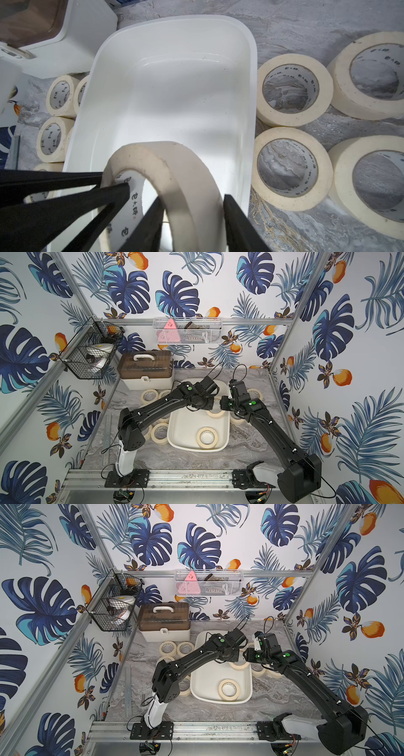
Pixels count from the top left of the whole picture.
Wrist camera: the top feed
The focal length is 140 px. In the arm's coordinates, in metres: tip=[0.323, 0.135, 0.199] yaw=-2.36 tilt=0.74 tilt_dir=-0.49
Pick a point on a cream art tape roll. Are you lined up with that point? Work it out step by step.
Cream art tape roll: at (174, 165)
Where the gripper would land if lowered vertically: (196, 203)
Offset right in the image ≈ -0.006 m
Offset up in the image ≈ 0.024 m
Image right, in the arm's axes = (cos(yaw), sin(yaw)) = (cos(-2.36), sin(-2.36)) = (-0.710, -0.704)
Image up, in the arm's axes = (-sin(yaw), cos(yaw)) = (0.704, -0.710)
Move = offset right · image right + offset up · image up = -0.006 · (-0.710, -0.704) + 0.024 · (0.704, -0.710) = (0.021, -0.013) m
Target = tip + move = (0.323, 0.135) + (0.021, -0.013) = (0.344, 0.122) m
Length of the move = √(0.021² + (-0.013)²) = 0.025 m
Lined up (within 0.02 m)? 0.025 ≥ 0.02, so no
